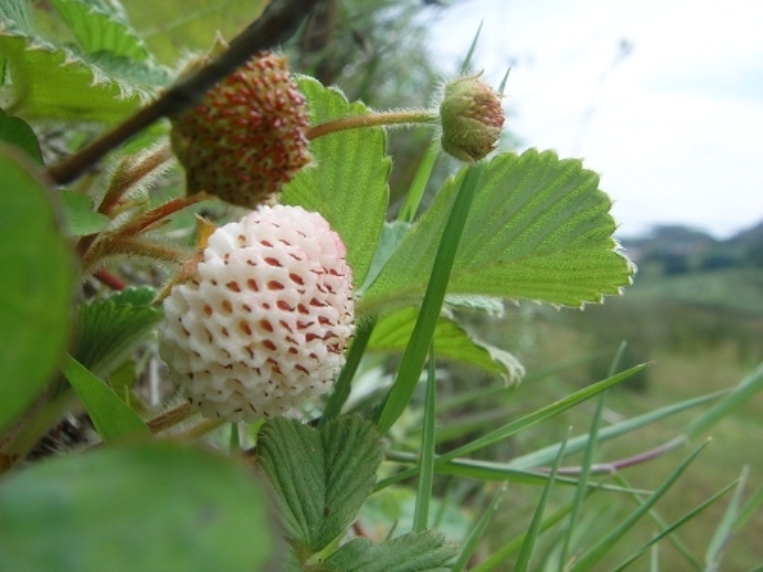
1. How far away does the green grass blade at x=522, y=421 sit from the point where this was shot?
About 12.7 cm.
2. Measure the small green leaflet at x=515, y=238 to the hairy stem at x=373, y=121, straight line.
About 2.5 cm.
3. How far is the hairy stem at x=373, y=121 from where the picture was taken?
About 11.1 cm.
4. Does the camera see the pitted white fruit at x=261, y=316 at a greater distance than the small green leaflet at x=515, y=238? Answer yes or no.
No.
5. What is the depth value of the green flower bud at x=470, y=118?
About 11.1 cm.
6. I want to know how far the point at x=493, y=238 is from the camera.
About 12.8 cm.
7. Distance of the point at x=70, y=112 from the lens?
About 12.8 cm.
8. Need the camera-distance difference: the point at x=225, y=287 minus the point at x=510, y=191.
About -2.1 cm.
